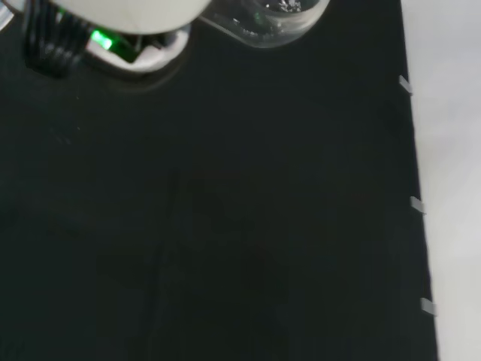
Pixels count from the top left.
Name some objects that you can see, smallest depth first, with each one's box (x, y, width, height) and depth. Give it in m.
- gray tape piece: [421, 298, 15, 19], 0.695 m
- gray tape piece: [410, 196, 15, 18], 0.774 m

